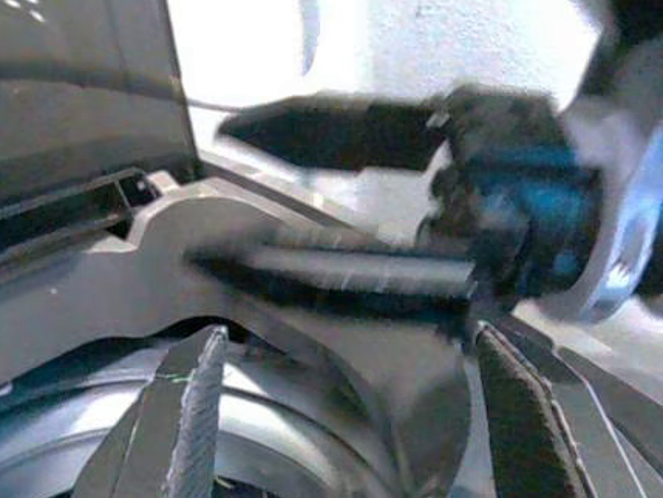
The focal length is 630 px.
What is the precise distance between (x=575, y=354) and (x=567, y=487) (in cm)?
21.2

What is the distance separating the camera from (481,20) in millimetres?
697

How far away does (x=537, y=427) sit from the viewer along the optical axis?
84 millimetres

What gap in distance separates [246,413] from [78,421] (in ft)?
0.43

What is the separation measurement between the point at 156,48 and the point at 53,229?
0.445ft

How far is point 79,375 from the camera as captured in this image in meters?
0.45

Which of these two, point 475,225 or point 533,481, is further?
point 475,225

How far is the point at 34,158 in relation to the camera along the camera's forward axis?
0.38 m

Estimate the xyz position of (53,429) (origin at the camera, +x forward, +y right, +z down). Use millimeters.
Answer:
(459, -212, 138)

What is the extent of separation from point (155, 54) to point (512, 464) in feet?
1.25

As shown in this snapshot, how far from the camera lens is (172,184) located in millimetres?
437

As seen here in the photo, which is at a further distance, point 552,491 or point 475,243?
point 475,243

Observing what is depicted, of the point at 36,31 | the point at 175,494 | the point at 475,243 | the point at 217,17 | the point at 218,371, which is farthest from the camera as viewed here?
the point at 217,17

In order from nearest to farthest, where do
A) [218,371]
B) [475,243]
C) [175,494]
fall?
[175,494]
[218,371]
[475,243]

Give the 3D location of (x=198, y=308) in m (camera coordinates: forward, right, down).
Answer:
(0.454, -0.098, 0.044)

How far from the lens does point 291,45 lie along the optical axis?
73.7 cm

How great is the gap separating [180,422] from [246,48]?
66.1 cm

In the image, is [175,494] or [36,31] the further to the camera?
[36,31]

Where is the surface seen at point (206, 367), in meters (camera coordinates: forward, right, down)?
(0.094, -0.019, 0.018)

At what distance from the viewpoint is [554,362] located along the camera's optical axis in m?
0.09

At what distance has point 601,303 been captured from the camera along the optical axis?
6.54 inches

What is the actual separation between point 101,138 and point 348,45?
471mm

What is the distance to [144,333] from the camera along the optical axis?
44.2 cm
